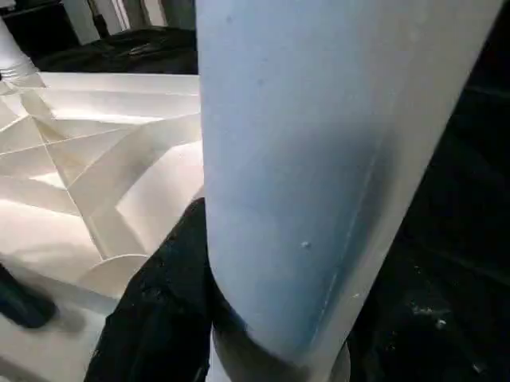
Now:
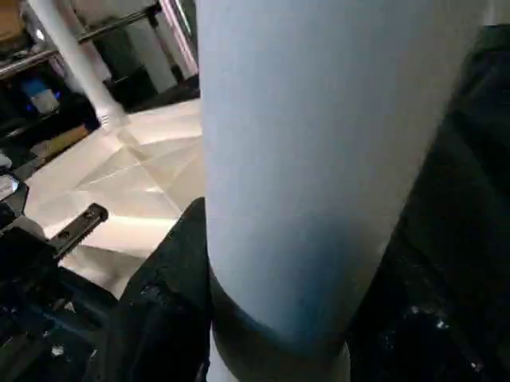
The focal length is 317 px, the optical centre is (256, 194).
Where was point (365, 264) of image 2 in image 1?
on the gripper
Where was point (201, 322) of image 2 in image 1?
on the gripper
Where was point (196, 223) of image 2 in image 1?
on the gripper
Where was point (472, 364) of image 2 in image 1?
on the gripper
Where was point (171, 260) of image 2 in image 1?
on the gripper
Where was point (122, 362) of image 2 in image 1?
on the gripper
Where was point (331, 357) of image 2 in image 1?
on the gripper
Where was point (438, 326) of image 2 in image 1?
on the gripper
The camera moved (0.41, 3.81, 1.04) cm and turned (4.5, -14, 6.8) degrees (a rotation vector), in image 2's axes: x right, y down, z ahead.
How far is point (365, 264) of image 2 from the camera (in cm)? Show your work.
Match in image 1: it moves with the camera, so can't triangulate
Estimated depth ≈ 6.1 cm
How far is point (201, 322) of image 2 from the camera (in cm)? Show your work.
Match in image 1: it moves with the camera, so can't triangulate
Estimated depth ≈ 6.4 cm
